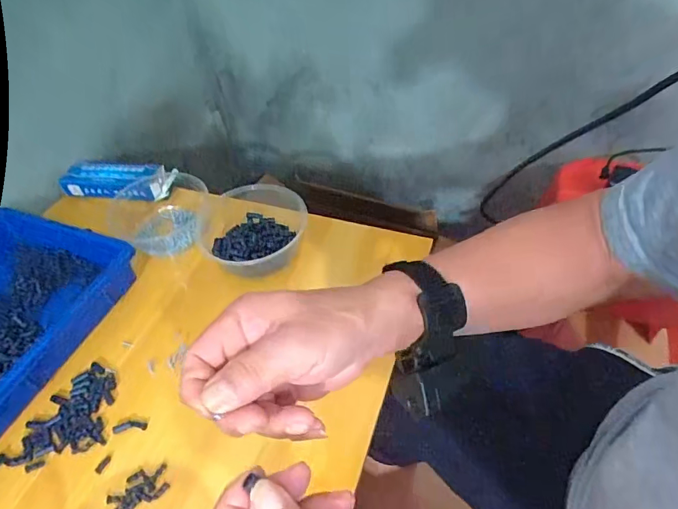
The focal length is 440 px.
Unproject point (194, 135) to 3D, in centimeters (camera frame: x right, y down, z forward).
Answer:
(-30.4, -25.1, 93.5)

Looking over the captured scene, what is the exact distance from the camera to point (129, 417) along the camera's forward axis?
0.452 metres

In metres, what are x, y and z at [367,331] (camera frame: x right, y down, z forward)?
(0.018, 0.048, 0.278)

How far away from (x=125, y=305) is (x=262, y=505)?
0.402 metres

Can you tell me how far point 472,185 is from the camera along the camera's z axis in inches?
36.15

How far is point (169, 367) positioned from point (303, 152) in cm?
54.4

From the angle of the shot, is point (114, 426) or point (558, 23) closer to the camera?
point (114, 426)

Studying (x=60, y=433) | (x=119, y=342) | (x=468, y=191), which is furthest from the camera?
(x=468, y=191)

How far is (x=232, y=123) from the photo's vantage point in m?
0.874

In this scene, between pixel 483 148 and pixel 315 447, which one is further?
pixel 483 148

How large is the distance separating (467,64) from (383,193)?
41.1 centimetres

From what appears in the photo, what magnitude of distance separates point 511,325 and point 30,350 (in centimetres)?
51.1

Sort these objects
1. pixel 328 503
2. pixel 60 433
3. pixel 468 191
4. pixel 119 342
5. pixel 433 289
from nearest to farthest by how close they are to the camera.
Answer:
1. pixel 328 503
2. pixel 433 289
3. pixel 60 433
4. pixel 119 342
5. pixel 468 191

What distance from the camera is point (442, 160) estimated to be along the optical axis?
852 mm

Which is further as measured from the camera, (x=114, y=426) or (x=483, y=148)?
(x=483, y=148)

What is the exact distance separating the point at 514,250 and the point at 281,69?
499 millimetres

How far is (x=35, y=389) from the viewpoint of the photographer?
0.477 metres

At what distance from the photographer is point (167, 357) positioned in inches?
19.37

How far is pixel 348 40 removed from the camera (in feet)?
1.791

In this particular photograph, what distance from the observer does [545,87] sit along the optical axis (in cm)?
69.5

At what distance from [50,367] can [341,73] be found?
52.4cm

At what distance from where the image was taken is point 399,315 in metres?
0.286

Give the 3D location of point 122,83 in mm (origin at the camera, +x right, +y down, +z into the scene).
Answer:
(-409, -323, 839)
